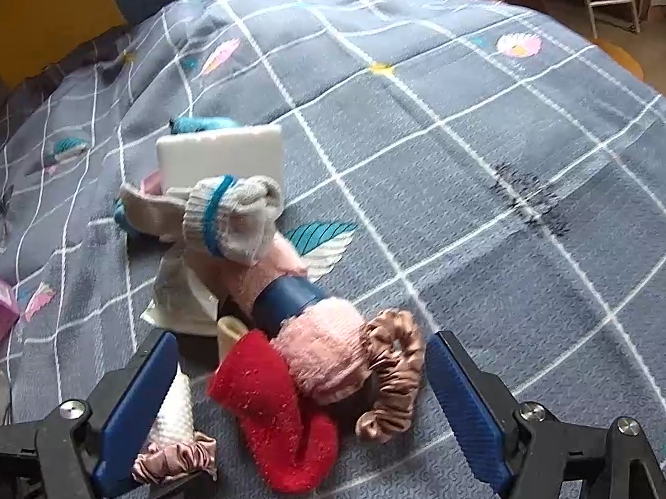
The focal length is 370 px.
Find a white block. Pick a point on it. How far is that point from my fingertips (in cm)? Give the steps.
Where the fingertips would meet: pixel (302, 334), depth ≈ 12.9 cm
White block: pixel (219, 156), depth ≈ 27.0 cm
Forward = object depth − fingertip depth = 27.0 − 12.9 = 14.1 cm
Right of the fingertips ≈ -6.0 cm
Down from the fingertips ≈ -9.2 cm
Distance = √(forward² + right² + down²) = √(14.1² + (-6.0)² + (-9.2)²) = 17.9 cm
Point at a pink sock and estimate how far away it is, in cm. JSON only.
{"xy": [319, 347], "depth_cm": 19.1}
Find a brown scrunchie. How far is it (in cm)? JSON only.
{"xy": [393, 378], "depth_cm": 16.7}
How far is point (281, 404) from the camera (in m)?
0.181
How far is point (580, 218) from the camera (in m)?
0.210
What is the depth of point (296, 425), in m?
0.179
